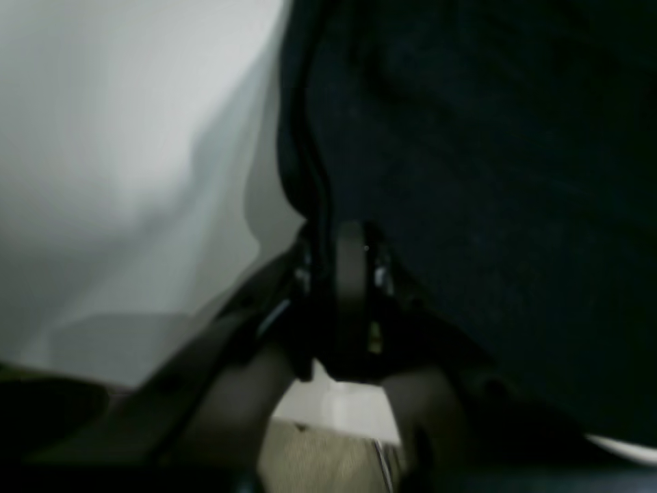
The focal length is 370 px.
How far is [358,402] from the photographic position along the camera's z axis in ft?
0.479

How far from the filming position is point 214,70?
0.445ft

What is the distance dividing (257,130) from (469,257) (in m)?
0.096

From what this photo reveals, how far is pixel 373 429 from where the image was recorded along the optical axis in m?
0.147

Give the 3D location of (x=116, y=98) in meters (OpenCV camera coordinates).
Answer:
(-0.077, -0.053, 0.136)

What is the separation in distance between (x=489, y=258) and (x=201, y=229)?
113 millimetres

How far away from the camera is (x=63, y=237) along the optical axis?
0.456ft

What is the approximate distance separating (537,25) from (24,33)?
19.9 centimetres

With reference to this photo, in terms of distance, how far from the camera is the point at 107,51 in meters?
0.135

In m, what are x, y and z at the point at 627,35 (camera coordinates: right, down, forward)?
(0.125, -0.089, 0.153)

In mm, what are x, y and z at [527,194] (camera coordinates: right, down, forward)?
(79, -21, 147)

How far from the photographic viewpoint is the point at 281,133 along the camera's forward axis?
136 millimetres

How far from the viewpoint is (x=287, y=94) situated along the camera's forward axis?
136 mm

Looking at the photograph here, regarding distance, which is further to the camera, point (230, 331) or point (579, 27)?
point (579, 27)

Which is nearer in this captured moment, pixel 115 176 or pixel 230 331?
pixel 230 331

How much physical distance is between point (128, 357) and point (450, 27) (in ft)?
0.596

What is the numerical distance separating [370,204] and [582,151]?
0.292 ft

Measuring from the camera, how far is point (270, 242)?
14.4cm

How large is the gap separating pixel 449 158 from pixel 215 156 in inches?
3.51

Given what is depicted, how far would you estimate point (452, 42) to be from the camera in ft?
0.479

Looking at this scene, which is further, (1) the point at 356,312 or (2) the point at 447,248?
(2) the point at 447,248
